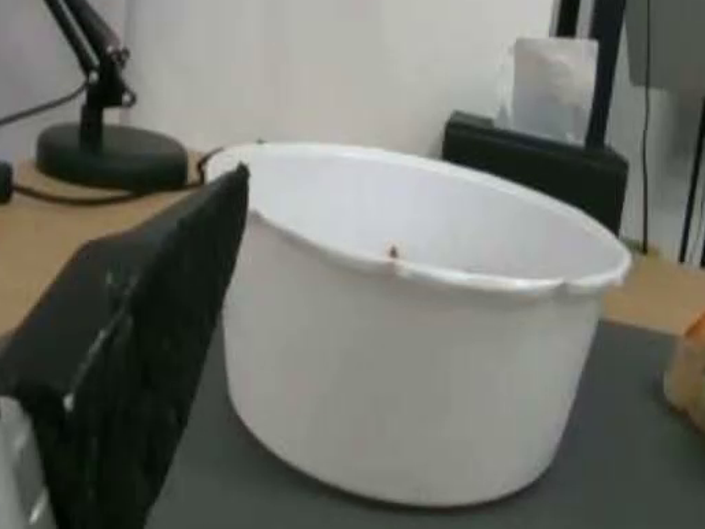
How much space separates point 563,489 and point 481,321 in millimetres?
111

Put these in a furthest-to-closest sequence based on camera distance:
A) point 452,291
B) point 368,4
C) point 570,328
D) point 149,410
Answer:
point 368,4
point 570,328
point 452,291
point 149,410

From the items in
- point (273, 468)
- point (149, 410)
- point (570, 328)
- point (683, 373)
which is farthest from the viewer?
point (683, 373)

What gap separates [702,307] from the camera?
2.104ft

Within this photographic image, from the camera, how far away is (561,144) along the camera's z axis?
708mm

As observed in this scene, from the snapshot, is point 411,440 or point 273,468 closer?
point 411,440

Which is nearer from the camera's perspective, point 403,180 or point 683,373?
point 683,373

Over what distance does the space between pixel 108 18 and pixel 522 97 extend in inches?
20.26

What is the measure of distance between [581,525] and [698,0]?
172.5 cm

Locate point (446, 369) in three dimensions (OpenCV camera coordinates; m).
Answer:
(0.042, 0.033, 0.286)

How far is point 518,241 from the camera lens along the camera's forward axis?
1.446ft

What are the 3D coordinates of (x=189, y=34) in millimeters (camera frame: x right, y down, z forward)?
(-204, -222, 878)

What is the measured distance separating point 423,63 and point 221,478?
58.2cm

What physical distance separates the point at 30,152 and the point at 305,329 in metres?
0.731

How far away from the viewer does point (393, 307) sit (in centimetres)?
27.8

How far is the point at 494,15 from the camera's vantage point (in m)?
0.791

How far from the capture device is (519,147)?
692 millimetres

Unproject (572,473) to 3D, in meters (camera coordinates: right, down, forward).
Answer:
(0.121, 0.085, 0.354)

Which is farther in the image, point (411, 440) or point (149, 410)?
point (411, 440)

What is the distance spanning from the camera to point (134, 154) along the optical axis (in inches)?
27.80

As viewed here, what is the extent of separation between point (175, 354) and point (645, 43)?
2.084 m

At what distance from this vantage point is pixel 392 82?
2.723ft

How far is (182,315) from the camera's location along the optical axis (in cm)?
10.5
